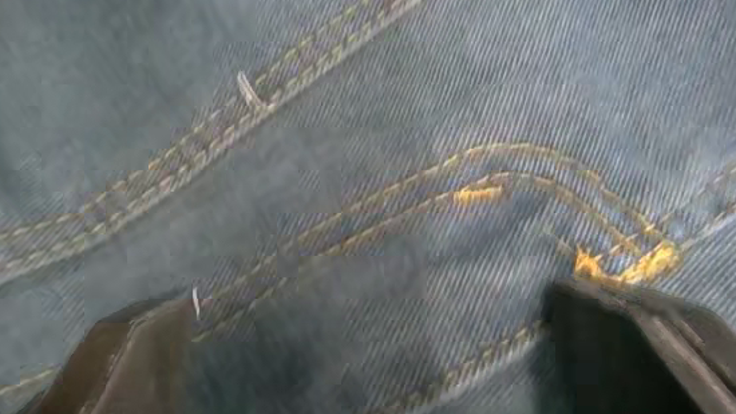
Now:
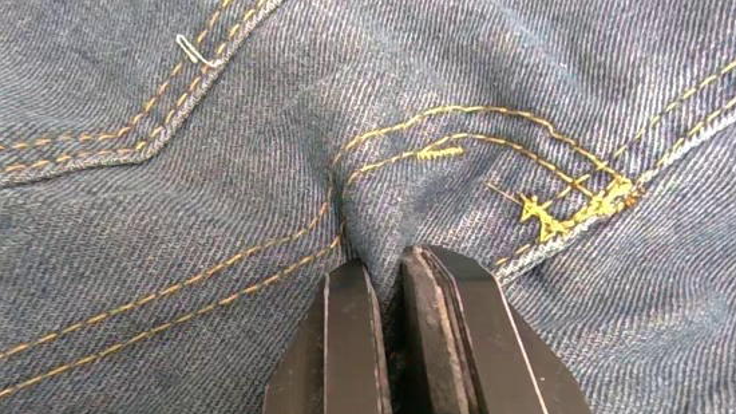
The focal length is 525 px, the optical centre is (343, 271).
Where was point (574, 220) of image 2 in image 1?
moved
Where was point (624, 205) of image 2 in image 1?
moved
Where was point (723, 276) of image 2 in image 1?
out of view
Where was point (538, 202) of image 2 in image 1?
moved
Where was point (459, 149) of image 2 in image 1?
moved
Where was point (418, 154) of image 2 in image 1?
moved
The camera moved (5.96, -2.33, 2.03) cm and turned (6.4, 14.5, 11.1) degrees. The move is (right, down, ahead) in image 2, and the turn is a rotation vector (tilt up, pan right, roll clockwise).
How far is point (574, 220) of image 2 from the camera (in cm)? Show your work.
Match in image 1: it moved, so can't triangulate
Depth by eye: about 9.6 cm
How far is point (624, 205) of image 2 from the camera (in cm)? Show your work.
Match in image 1: it moved, so can't triangulate
Depth by eye: about 9.8 cm
